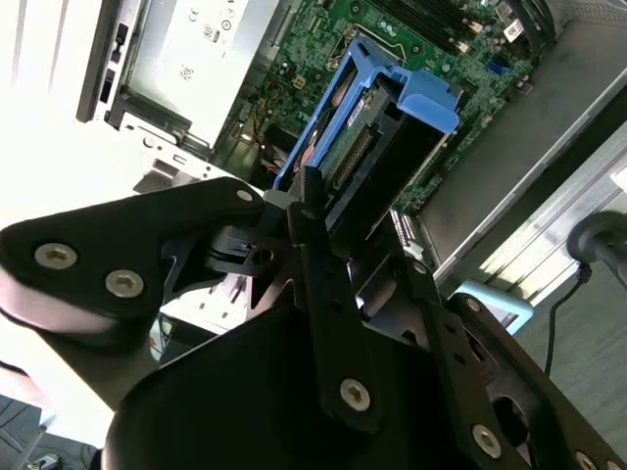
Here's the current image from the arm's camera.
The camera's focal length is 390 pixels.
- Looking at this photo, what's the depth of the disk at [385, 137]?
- Depth: 12.3 cm.
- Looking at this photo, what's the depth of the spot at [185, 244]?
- Depth: 9.4 cm.
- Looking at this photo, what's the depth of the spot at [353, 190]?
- Depth: 13.1 cm.
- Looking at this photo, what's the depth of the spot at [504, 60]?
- Depth: 40.0 cm.
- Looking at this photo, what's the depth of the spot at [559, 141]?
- Depth: 29.6 cm.
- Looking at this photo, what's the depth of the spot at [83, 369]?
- Depth: 6.3 cm.
